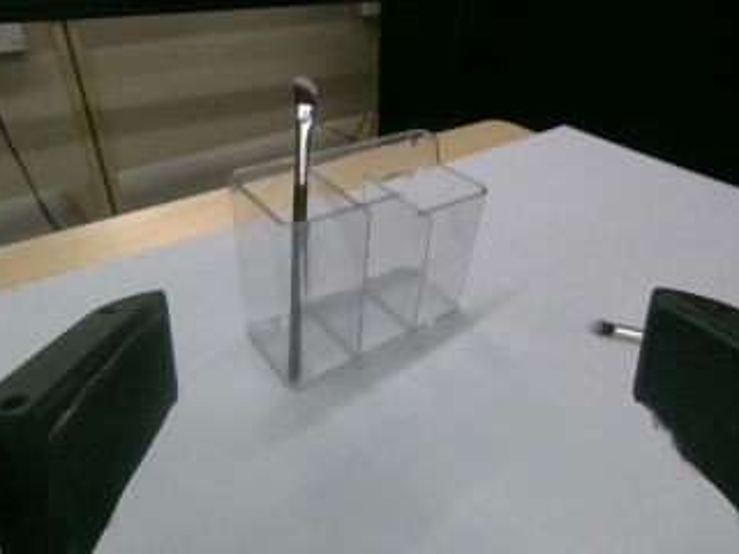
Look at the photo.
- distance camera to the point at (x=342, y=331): 25.9cm
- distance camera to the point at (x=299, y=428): 24.4cm
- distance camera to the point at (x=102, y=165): 134.7cm
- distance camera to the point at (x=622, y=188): 48.9cm
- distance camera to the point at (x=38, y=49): 112.4cm
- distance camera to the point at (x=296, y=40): 156.2cm
